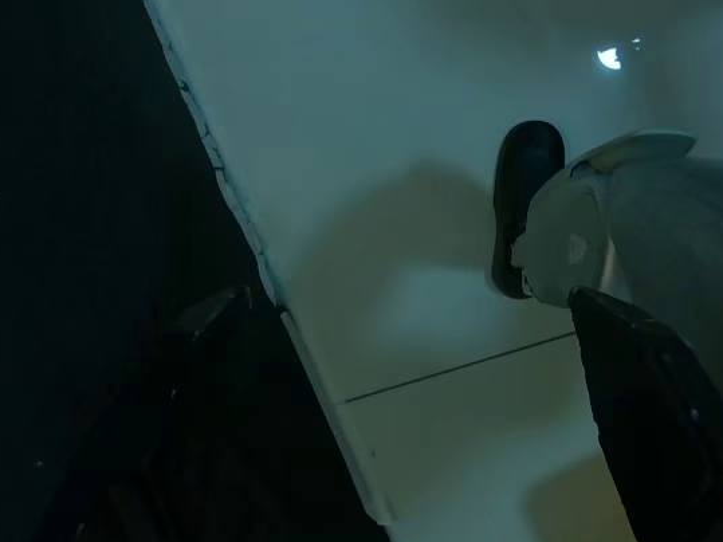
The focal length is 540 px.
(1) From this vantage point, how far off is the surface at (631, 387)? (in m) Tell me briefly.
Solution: Around 0.084 m.
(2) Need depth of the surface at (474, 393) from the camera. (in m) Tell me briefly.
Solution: 0.631 m from the camera.
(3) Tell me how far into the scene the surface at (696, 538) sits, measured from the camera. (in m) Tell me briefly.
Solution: 0.071 m.
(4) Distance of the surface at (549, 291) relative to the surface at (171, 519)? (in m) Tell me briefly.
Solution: About 0.230 m.
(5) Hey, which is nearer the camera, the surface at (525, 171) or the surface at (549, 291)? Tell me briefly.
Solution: The surface at (549, 291), by the look of it.
